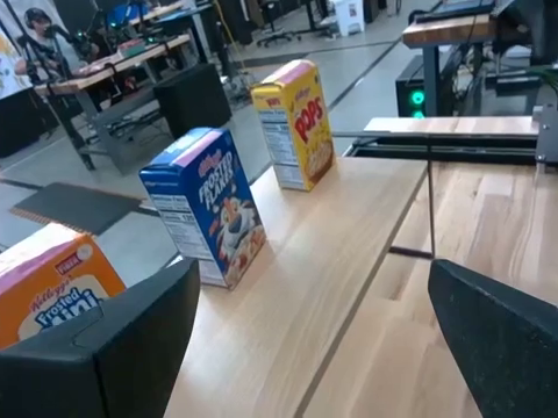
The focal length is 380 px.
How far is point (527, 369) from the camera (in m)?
0.070
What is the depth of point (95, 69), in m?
3.088
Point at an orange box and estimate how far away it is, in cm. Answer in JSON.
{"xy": [48, 279], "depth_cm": 21.2}
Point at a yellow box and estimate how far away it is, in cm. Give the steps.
Position in the image: (288, 94)
Endpoints: (280, 67), (311, 188)
Size in the image = √((311 − 280)² + (188 − 67)²) = 125 px
Physical size ≈ 13.2 cm
Distance = focal length × physical size / size in the image = 380 × 13.2 / 125 = 40.1 cm
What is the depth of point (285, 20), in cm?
606.9
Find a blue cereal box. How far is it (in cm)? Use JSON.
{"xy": [193, 178], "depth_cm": 27.5}
